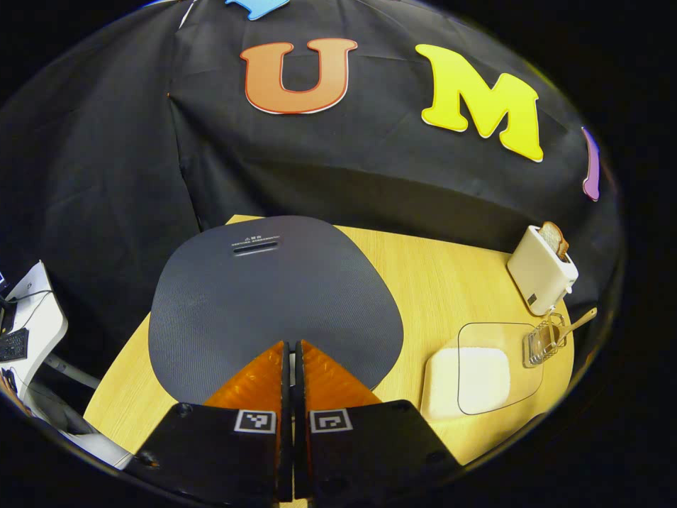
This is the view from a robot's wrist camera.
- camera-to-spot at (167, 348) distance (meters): 0.118
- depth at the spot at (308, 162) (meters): 0.514
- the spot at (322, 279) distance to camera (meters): 0.197
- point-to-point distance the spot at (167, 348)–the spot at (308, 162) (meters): 0.522
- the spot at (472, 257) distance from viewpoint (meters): 0.557
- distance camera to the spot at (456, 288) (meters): 0.461
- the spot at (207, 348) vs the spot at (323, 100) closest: spot at (207, 348)
